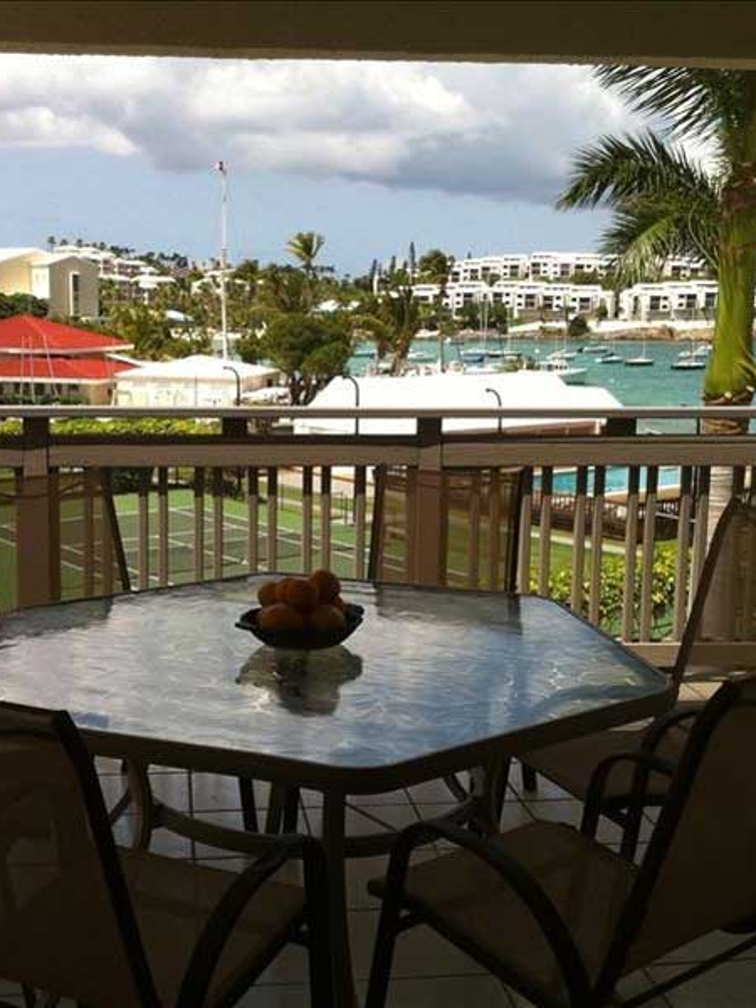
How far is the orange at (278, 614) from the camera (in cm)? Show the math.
Edge pixels: (257, 617), (305, 616)
True size ≈ 10.0 cm
Apparent size = √((305 − 257)² + (617 − 616)²) = 48 px
Focal length ≈ 1190 px
Distance from the camera = focal length × true size ÷ apparent size = 1190 × 10.0 ÷ 48 = 247.9 cm
